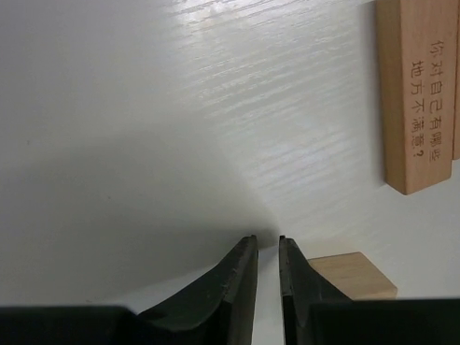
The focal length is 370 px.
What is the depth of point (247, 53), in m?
0.12
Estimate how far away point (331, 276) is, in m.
0.16
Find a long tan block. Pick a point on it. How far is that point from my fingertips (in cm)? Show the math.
Where the fingertips would meet: pixel (265, 245), depth ~ 14.9 cm
Long tan block: pixel (416, 21), depth ~ 12.2 cm
Forward = object depth - fingertip depth = 12.2 - 14.9 = -2.7 cm
Right of the fingertips ~ 5.2 cm
Down from the fingertips ~ -7.8 cm
Total distance = sqrt(forward**2 + right**2 + down**2) = sqrt((-2.7)**2 + 5.2**2 + (-7.8)**2) = 9.8 cm
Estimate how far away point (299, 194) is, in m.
0.15
